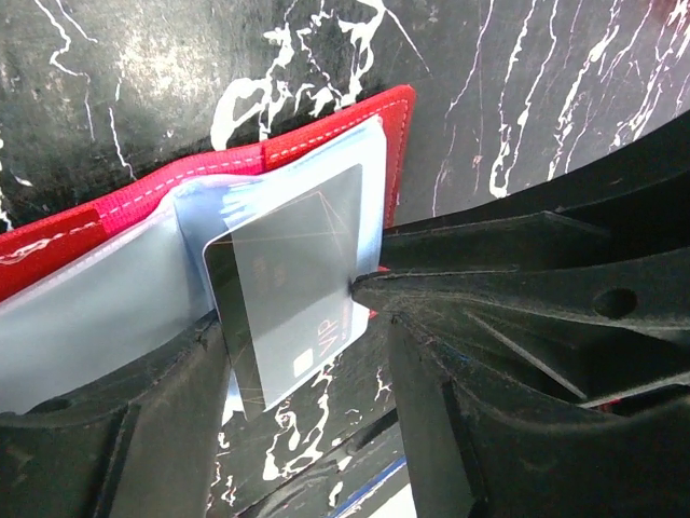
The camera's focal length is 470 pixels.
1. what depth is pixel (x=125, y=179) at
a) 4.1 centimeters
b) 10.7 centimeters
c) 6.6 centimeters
b) 10.7 centimeters
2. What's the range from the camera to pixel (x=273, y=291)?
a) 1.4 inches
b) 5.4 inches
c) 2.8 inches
b) 5.4 inches
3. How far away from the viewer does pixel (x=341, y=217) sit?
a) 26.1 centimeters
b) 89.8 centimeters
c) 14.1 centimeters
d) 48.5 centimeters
c) 14.1 centimeters
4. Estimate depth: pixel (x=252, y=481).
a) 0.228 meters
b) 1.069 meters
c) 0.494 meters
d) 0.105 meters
a) 0.228 meters
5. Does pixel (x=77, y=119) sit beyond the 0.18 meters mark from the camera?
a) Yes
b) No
b) No
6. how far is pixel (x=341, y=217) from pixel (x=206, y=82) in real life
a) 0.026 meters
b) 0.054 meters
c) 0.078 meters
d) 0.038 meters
b) 0.054 meters
